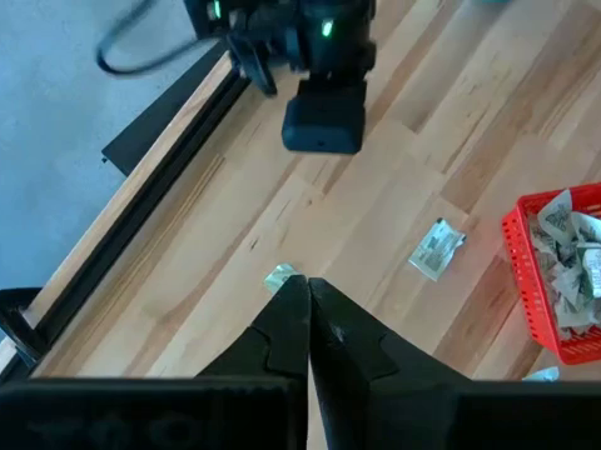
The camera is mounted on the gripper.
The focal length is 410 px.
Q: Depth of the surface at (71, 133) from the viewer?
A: Looks like 1292 mm.
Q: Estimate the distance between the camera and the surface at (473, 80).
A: 465 mm, roughly.
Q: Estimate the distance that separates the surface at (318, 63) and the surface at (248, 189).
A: The distance is about 158 mm.
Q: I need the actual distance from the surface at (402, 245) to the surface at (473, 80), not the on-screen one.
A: approx 206 mm
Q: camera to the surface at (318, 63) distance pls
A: Looks like 322 mm.
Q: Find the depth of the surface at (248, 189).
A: Its depth is about 431 mm.
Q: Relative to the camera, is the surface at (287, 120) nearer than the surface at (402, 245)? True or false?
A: true
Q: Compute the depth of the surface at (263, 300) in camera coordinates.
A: Roughly 414 mm from the viewpoint.
